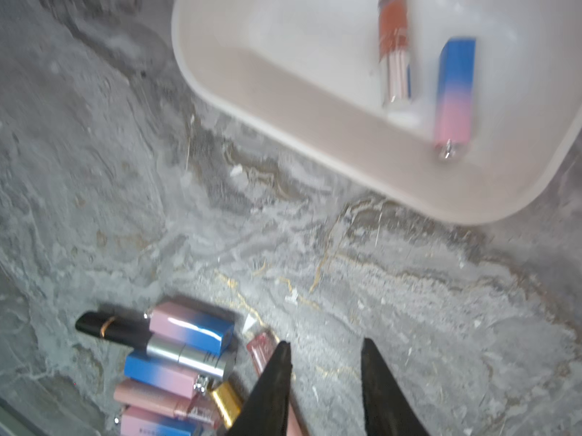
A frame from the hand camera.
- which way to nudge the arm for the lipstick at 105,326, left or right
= left
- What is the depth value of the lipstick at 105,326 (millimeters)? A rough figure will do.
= 233
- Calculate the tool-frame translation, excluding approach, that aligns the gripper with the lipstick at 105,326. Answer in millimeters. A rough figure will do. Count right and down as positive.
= (-214, 105)
